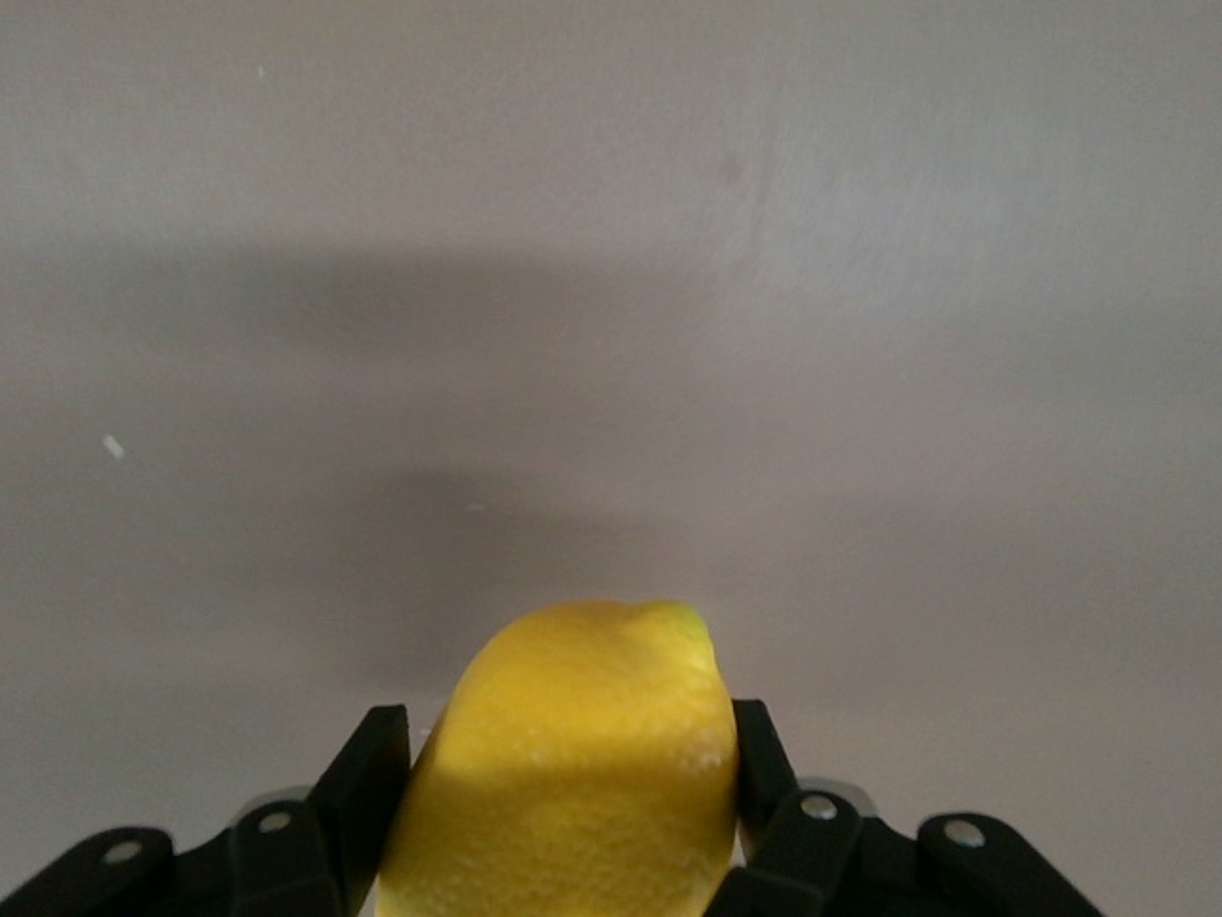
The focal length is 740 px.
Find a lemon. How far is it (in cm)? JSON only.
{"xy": [569, 793], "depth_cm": 11.5}
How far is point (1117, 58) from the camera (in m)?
0.23
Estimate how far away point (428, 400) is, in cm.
25.8
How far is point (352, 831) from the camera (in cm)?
12.1
